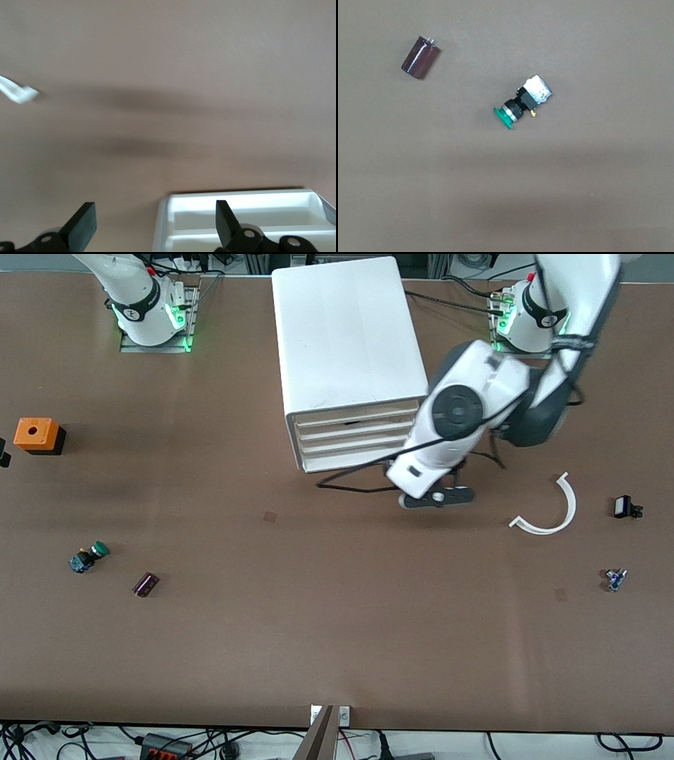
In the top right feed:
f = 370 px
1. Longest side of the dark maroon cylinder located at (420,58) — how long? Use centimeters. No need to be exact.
Around 5cm.
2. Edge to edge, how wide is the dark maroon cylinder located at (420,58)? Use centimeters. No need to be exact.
Around 3cm.
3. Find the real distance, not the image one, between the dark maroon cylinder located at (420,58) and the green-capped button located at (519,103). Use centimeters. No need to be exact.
Around 15cm.
